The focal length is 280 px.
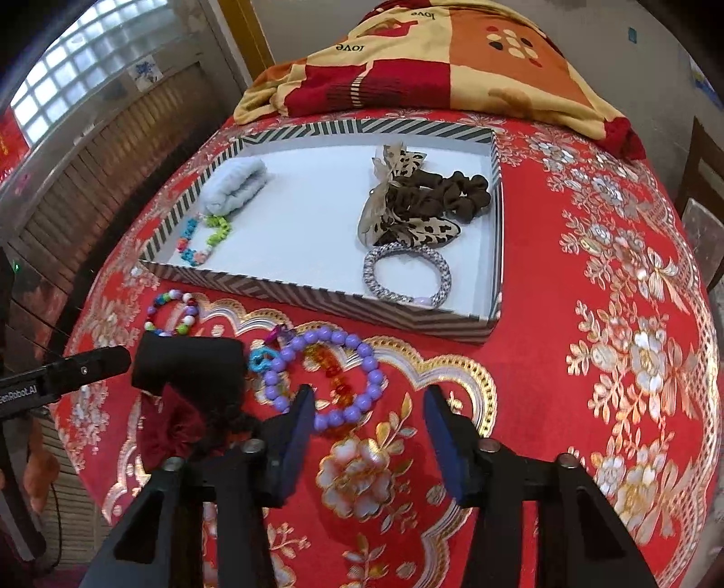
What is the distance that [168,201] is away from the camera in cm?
34.7

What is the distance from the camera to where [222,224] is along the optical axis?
251 millimetres

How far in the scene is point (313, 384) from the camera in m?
0.17

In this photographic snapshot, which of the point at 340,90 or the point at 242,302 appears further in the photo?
the point at 340,90

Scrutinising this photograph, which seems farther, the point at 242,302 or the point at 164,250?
the point at 164,250

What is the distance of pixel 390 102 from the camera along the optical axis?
319 millimetres

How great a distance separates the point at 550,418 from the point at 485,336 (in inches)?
2.69

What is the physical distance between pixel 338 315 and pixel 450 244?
9.9 cm

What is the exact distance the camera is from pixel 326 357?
0.17 meters

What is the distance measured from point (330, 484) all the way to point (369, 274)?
0.14 m

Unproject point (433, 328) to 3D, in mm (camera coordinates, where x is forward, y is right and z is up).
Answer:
(157, 40, -4)

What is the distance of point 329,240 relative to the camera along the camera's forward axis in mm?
220

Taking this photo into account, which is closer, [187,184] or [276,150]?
[276,150]

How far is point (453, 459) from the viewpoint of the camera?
0.239ft

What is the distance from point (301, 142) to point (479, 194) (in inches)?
9.49

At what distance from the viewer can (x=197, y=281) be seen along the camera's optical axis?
21.0cm

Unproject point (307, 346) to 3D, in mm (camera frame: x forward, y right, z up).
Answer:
(178, -37, -17)

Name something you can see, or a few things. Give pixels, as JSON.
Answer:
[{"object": "purple bead bracelet", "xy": [324, 377]}, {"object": "blanket", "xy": [434, 58]}]
